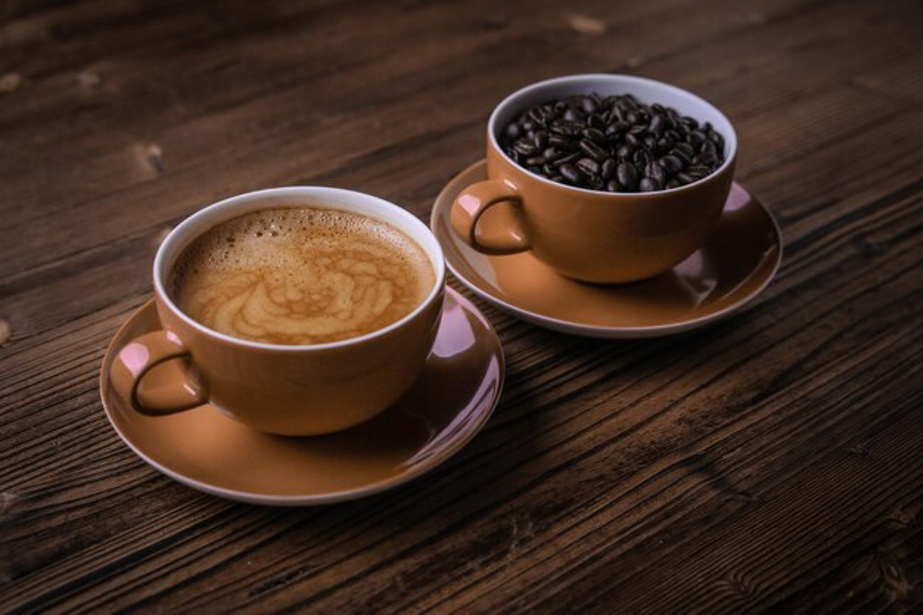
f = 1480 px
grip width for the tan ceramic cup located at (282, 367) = 0.114m
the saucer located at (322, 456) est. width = 0.131m
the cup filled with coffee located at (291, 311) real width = 0.088m
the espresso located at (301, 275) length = 0.097m
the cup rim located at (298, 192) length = 0.106m
